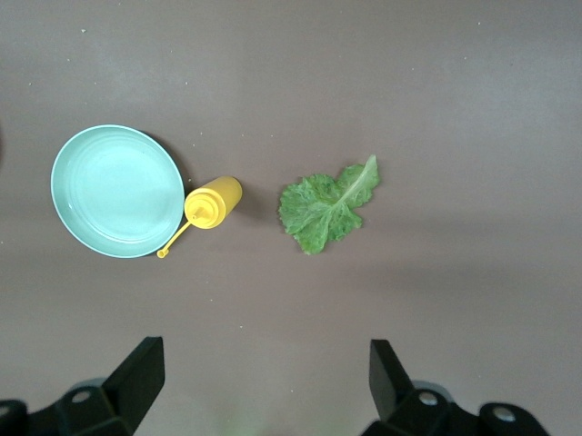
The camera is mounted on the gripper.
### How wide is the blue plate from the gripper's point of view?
7.8 inches

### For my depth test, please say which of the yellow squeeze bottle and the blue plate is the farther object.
the blue plate

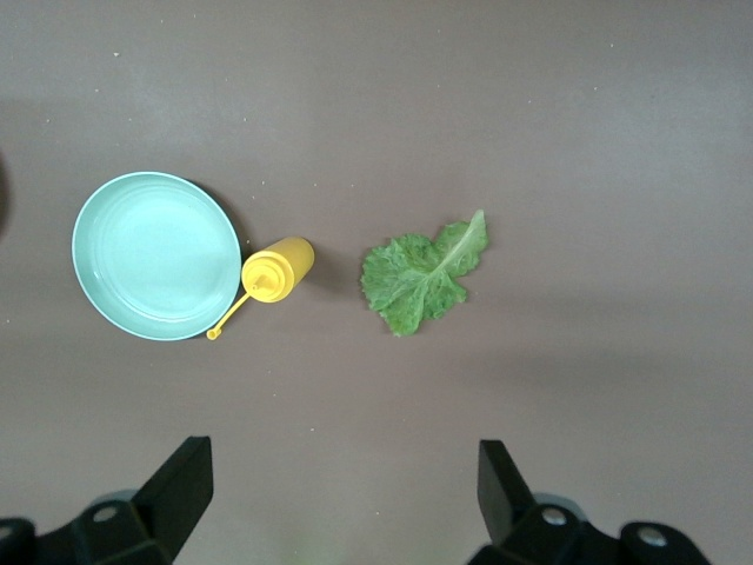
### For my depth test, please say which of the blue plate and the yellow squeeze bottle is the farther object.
the blue plate

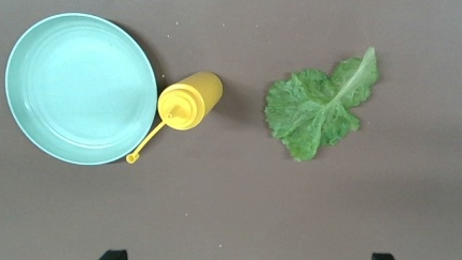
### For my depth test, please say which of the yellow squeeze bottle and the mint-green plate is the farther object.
the mint-green plate

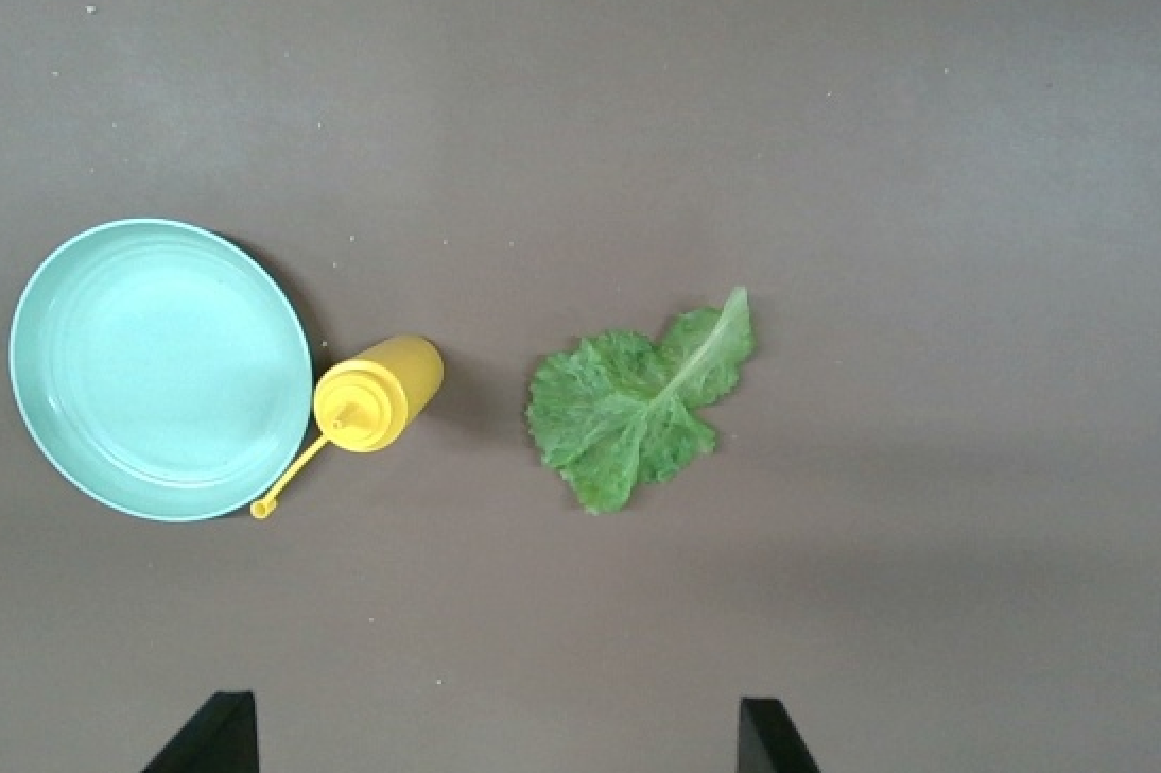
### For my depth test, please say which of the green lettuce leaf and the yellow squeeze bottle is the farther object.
the green lettuce leaf

